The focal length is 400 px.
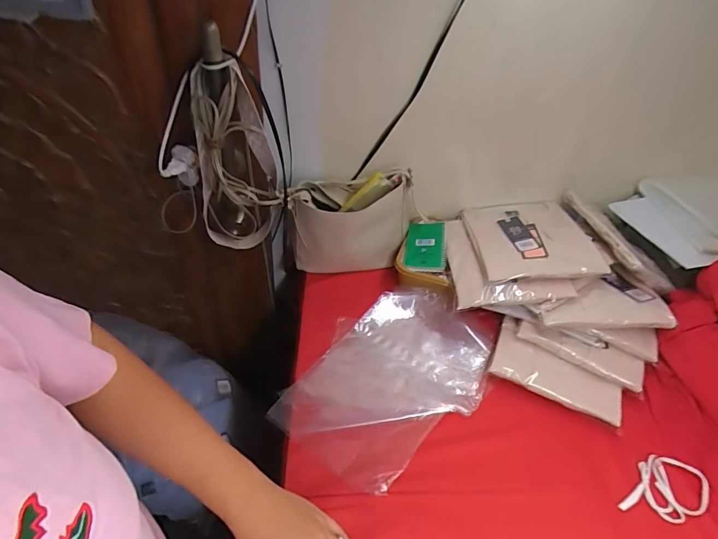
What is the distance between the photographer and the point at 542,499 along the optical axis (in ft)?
1.895

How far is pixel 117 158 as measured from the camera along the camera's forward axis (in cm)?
71.6

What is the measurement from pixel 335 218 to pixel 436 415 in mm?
385

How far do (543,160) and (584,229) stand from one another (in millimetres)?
245

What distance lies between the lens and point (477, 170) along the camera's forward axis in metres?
1.021

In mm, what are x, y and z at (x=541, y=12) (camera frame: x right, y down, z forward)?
(335, -471, 739)

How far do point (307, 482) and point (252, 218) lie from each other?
45.6 cm

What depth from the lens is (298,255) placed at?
865mm

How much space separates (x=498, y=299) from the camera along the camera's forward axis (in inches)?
28.51

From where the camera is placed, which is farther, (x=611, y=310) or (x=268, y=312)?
(x=268, y=312)

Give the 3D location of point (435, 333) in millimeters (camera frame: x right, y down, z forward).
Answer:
(150, 124, 784)

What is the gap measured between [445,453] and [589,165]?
2.583ft

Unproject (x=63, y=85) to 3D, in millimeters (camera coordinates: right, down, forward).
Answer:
(-456, -284, 620)

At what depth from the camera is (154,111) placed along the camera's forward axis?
2.140 feet

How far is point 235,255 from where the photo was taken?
93.7cm

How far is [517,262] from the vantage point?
2.478ft

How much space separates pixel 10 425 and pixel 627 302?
32.71 inches

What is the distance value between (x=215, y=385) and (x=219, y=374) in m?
0.028

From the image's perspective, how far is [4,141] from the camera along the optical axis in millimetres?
665

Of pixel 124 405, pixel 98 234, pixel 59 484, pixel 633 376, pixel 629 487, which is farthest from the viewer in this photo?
pixel 98 234

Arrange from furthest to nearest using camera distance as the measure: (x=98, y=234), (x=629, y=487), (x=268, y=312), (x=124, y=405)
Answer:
(x=268, y=312), (x=98, y=234), (x=629, y=487), (x=124, y=405)

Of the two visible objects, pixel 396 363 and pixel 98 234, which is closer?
pixel 396 363

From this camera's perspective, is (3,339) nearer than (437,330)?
Yes
